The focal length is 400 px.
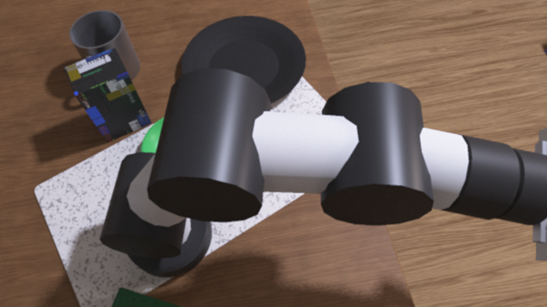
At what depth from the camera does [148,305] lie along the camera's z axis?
1.656ft

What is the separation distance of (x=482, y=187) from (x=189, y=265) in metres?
0.366

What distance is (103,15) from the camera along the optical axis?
688 millimetres

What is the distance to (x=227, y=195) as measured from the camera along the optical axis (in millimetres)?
309

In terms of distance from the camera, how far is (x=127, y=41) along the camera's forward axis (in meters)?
0.684

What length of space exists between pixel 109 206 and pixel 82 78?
0.221 meters

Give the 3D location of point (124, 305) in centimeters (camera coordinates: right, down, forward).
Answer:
(-19.2, 19.6, 50.4)

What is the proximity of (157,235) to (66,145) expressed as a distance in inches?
13.45

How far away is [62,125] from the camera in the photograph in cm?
68.3

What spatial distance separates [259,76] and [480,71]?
1128 millimetres

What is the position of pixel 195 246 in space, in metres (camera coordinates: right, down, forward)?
(-0.106, 0.127, 0.537)

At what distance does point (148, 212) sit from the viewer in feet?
1.342

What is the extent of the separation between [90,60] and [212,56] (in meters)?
0.233

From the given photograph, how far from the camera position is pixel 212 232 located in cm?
57.8

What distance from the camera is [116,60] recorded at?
0.583 meters

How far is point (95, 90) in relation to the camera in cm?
56.4

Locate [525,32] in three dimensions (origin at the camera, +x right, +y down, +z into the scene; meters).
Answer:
(0.962, -0.464, 1.621)

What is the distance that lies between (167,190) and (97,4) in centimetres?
69.6
